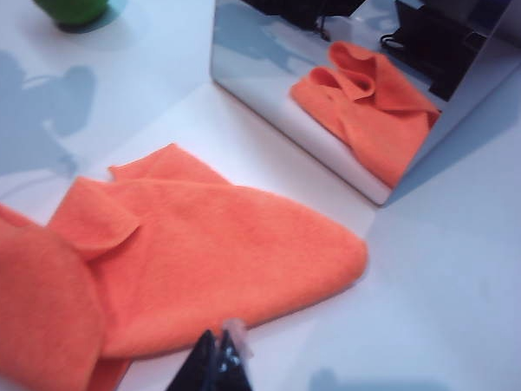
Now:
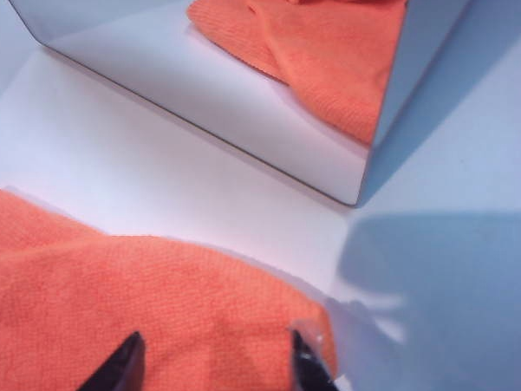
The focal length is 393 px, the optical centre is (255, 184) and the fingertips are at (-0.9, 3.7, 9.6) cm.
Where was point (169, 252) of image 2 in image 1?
[284, 203]
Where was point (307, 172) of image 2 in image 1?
[360, 183]
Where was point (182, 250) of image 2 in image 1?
[291, 204]
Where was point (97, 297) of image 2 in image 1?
[241, 216]
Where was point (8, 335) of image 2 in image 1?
[184, 223]
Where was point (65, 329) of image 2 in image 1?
[218, 228]
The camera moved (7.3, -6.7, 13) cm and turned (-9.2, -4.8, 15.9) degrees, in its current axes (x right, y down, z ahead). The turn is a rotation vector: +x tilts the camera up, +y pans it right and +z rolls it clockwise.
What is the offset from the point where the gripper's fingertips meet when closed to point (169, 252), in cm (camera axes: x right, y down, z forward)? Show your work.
In image 1: (284, 203)
Lens distortion: small
Corrected for the turn = (284, 203) rotated by (9.2, 4.8, -15.9) degrees = (313, 127)
Disparity in x = 313 − 169 = 144 px
Pixels from centre = 313 − 255 = 58 px
Depth = (focal length × move right − pixels from centre × move ahead) / disparity = (393 × 7.3 − 58 × 13) / 144 = (2868.9 − 754) / 144 = 2114.9 / 144 = 14.7 cm
Right of the camera = (x − centre x) × depth / focal length = (169 − 255) × 14.7 / 393 = -3.2 cm
Down from the camera = (y − centre y) × depth / focal length = (252 − 184) × 14.7 / 393 = 2.5 cm
Offset = (right, down, depth) − fingertips = (-3.2, 2.5, 14.7) − (-0.9, 3.7, 9.6) = (-2.3, -1.2, 5.1) cm
Is that point where the fingertips would close? no
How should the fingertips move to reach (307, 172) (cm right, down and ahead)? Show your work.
In image 1: (360, 183)
Lens distortion: small
Corrected for the turn = (360, 183) rotated by (9.2, 4.8, -15.9) degrees = (385, 84)
Disparity in y = 84 − 172 = -88 px
Pixels from centre = 84 − 184 = -100 px
Depth = (focal length × move down − pixels from centre × move ahead) / disparity = (393 × (-6.7) − (-100) × 13) / (-88) = (-2633.1 − (-1300)) / (-88) = -1333.1 / (-88) = 15.1 cm
Right of the camera = (x − centre x) × depth / focal length = (307 − 255) × 15.1 / 393 = 2.0 cm
Down from the camera = (y − centre y) × depth / focal length = (172 − 184) × 15.1 / 393 = -0.5 cm
Offset = (right, down, depth) − fingertips = (2.0, -0.5, 15.1) − (-0.9, 3.7, 9.6) = (2.9, -4.2, 5.5) cm
Is that point where the fingertips would close? no
